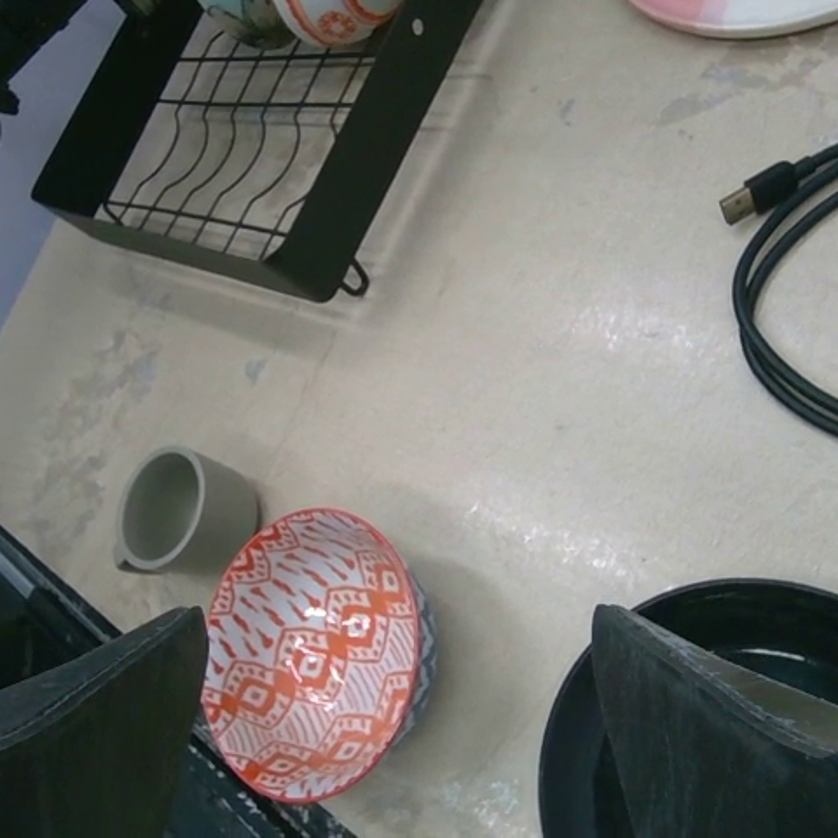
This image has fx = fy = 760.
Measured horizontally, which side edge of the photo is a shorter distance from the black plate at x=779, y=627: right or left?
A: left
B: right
B

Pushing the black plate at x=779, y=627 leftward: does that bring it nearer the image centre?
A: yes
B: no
A

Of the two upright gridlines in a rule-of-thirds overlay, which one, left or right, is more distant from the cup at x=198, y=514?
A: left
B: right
B

